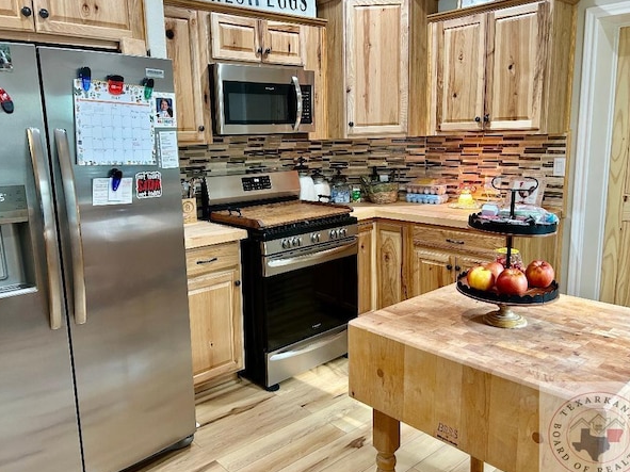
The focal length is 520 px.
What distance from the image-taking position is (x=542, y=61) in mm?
3000

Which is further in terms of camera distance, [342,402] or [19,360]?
[342,402]

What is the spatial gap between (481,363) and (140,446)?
1.61 metres

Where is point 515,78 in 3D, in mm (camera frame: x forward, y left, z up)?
(3114, -1196, 941)

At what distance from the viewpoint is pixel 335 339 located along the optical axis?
130 inches

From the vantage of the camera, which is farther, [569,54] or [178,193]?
[569,54]

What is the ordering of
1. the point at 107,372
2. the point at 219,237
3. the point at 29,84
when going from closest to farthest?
the point at 29,84 < the point at 107,372 < the point at 219,237

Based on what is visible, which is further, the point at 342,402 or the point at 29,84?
the point at 342,402

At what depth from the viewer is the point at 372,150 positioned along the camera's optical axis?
160 inches

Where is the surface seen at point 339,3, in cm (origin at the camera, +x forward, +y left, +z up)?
(341, -16, 152)

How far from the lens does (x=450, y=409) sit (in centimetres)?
145

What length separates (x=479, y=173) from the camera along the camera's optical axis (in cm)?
368

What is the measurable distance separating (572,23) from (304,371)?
261 centimetres

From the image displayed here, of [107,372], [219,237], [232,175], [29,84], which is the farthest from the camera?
[232,175]

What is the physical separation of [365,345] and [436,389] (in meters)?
0.26

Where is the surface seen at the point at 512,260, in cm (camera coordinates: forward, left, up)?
(166, -62, -8)

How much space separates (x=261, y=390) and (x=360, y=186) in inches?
69.1

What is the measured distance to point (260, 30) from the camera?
3.14 metres

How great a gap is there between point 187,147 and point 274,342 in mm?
1317

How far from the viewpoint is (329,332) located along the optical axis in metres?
3.28

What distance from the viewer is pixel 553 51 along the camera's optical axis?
298 centimetres

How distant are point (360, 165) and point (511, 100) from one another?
4.14ft

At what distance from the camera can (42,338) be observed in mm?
1909
